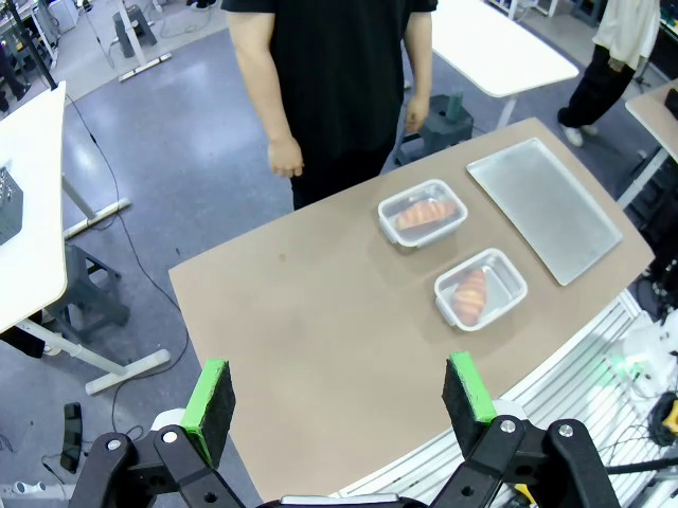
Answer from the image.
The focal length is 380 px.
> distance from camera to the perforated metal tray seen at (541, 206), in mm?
The perforated metal tray seen at (541, 206) has a depth from the camera of 926 millimeters.
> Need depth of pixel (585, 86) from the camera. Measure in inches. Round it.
The z-distance from the camera to pixel (585, 86) is 72 inches.
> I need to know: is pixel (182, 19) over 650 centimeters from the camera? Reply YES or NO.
NO
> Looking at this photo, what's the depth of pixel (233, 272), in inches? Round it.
In camera coordinates, pixel (233, 272) has a depth of 33 inches.
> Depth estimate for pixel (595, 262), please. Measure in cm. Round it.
The z-distance from the camera to pixel (595, 262) is 85 centimeters.
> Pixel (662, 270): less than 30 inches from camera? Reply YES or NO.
NO
